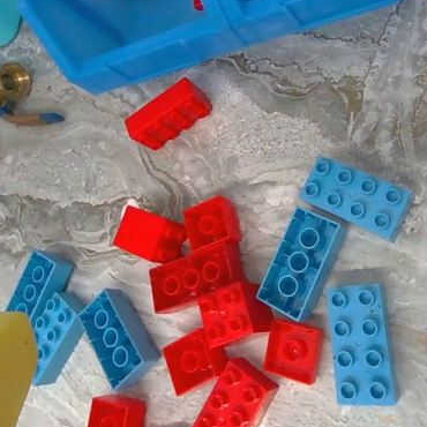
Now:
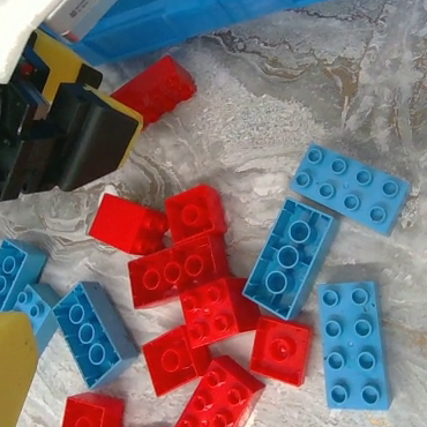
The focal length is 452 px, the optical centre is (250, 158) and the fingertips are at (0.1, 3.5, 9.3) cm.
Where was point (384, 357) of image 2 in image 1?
[390, 356]
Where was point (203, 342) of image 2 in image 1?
[220, 342]
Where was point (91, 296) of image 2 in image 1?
[115, 302]
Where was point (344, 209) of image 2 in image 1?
[350, 216]
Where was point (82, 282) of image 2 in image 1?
[106, 289]
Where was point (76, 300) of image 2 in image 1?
[101, 306]
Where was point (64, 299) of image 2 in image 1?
[89, 305]
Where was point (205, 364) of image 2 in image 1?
[222, 364]
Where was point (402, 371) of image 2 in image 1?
[408, 369]
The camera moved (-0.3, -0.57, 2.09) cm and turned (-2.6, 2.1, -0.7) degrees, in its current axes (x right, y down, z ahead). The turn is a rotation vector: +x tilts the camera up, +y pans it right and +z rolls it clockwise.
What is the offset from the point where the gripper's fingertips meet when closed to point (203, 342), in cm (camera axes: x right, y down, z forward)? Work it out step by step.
Same point in image 1: (220, 342)
Lens distortion: small
Without the rotation = (220, 342) rotated by (2.6, -2.1, 0.7) degrees = (202, 319)
Disparity in y = 319 - 342 = -23 px
Pixels from centre = 319 - 158 = 161 px
Depth = (focal length * move down - pixels from centre * move ahead) / disparity = (452 * (-0.57) - 161 * 2.09) / (-23) = (-257.64 - 336.49) / (-23) = -594.13 / (-23) = 25.8 cm
Right of the camera = (x - centre x) * depth / focal length = (203 - 250) * 25.8 / 452 = -2.7 cm
Down from the camera = (y - centre y) * depth / focal length = (342 - 158) * 25.8 / 452 = 10.5 cm
From the fingertips = (right, down, depth) - fingertips = (-2.7, 10.5, 25.8) - (0.1, 3.5, 9.3) = (-2.8, 7.0, 16.5) cm
Would closing now pinch that exact spot? no
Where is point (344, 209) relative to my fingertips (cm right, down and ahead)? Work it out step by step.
Same point in image 1: (350, 216)
Lens distortion: small
Without the rotation = (350, 216) rotated by (2.6, -2.1, 0.7) degrees = (332, 196)
Disparity in y = 196 - 209 = -13 px
Pixels from centre = 196 - 158 = 38 px
Depth = (focal length * move down - pixels from centre * move ahead) / disparity = (452 * (-0.57) - 38 * 2.09) / (-13) = (-257.64 - 79.42) / (-13) = -337.06 / (-13) = 25.9 cm
Right of the camera = (x - centre x) * depth / focal length = (344 - 250) * 25.9 / 452 = 5.4 cm
Down from the camera = (y - centre y) * depth / focal length = (209 - 158) * 25.9 / 452 = 2.9 cm
From the fingertips = (right, down, depth) - fingertips = (5.4, 2.9, 25.9) - (0.1, 3.5, 9.3) = (5.3, -0.6, 16.6) cm
Would closing now pinch that exact spot? no
